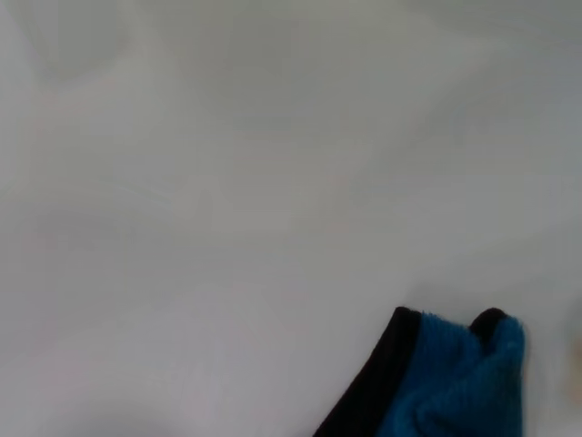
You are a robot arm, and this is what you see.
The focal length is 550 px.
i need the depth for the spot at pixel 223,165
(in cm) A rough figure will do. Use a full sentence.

The range from the camera to the spot at pixel 223,165 is 28cm.

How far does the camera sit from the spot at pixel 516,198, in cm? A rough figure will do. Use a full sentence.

The camera is separated from the spot at pixel 516,198 by 24cm.

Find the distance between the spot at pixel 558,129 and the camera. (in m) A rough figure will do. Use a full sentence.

The camera is separated from the spot at pixel 558,129 by 0.25m.

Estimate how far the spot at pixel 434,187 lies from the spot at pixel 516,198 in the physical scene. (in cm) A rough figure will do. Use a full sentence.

Measured point to point, the spot at pixel 516,198 and the spot at pixel 434,187 are 4cm apart.

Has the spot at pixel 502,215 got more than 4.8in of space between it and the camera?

yep

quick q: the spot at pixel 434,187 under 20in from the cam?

yep

